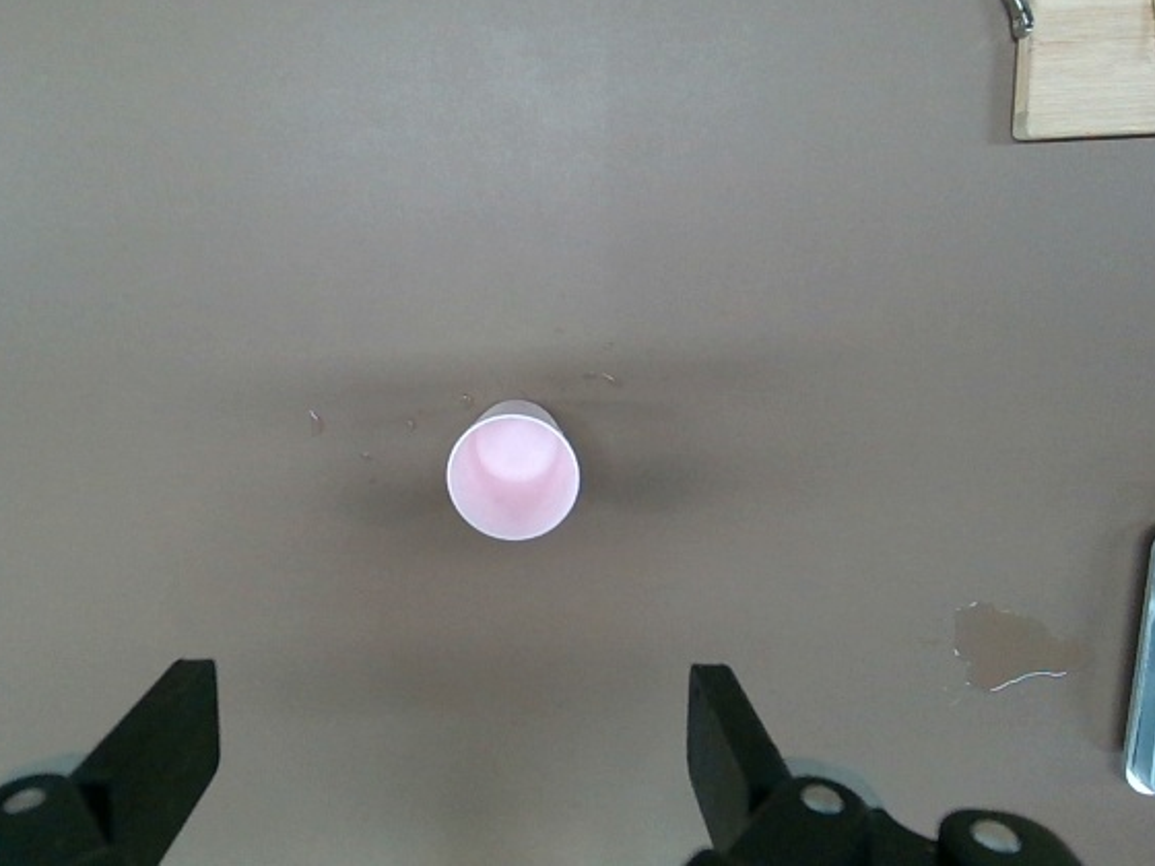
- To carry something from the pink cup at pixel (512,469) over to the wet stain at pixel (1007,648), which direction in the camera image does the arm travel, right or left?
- Right.
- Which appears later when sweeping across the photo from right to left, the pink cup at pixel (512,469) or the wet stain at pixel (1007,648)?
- The pink cup.
